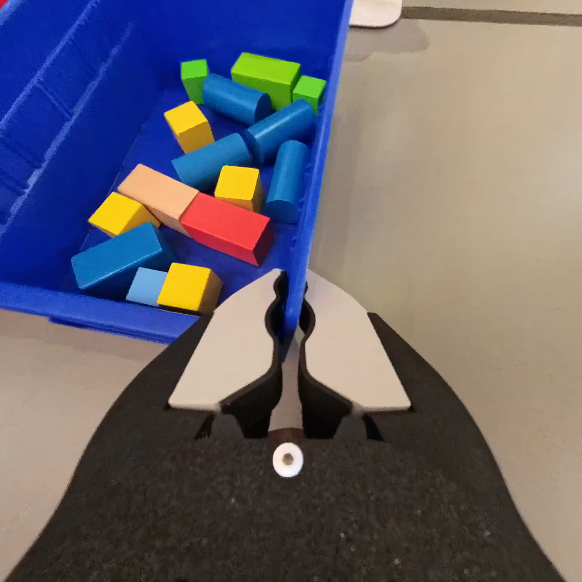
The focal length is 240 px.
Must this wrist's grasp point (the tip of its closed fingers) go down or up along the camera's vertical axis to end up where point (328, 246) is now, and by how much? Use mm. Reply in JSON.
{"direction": "up", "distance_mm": 28}

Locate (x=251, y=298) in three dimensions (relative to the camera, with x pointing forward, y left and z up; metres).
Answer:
(0.103, 0.017, -0.003)

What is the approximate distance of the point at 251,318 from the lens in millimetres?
92

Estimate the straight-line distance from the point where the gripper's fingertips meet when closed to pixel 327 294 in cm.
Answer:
4.3

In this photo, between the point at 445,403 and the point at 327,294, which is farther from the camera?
the point at 327,294

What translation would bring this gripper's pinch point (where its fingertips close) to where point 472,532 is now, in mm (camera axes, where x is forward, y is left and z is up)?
(-103, -31, -50)

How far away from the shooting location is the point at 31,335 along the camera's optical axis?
0.623 feet

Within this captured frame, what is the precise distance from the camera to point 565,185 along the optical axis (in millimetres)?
217

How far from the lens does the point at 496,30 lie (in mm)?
286

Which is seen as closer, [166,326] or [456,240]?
[166,326]

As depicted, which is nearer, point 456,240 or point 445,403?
point 445,403

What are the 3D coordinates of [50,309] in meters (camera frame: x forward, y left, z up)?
(0.133, 0.131, -0.010)

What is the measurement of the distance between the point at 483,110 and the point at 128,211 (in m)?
0.348

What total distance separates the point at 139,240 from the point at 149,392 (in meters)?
0.147

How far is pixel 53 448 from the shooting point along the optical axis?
165mm

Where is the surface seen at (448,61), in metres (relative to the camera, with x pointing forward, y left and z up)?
(0.273, -0.176, 0.256)

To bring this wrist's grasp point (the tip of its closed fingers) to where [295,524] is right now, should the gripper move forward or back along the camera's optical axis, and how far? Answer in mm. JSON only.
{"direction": "back", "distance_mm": 102}

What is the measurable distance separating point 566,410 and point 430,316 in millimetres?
100

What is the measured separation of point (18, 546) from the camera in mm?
148

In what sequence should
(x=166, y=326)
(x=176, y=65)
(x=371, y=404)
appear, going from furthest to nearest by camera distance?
1. (x=176, y=65)
2. (x=166, y=326)
3. (x=371, y=404)

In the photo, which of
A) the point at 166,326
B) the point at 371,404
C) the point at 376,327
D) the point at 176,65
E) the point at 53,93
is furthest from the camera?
the point at 176,65

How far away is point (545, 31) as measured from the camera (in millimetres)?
282

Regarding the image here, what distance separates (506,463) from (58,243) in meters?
0.351

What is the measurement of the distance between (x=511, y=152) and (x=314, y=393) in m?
0.303

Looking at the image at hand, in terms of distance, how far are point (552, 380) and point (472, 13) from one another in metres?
0.421

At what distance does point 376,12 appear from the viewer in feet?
0.980

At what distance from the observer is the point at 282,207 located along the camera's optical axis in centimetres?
19.1
